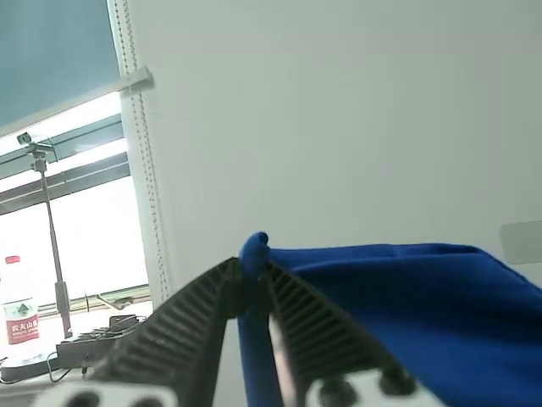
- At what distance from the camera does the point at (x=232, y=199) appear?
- 0.670 m
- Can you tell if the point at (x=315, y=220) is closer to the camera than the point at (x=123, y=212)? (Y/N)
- Y
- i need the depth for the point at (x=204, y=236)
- 0.680 m
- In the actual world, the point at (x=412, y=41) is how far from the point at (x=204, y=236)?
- 0.465 m
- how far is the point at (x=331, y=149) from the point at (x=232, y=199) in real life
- 0.191 m
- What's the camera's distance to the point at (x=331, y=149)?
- 0.623 m
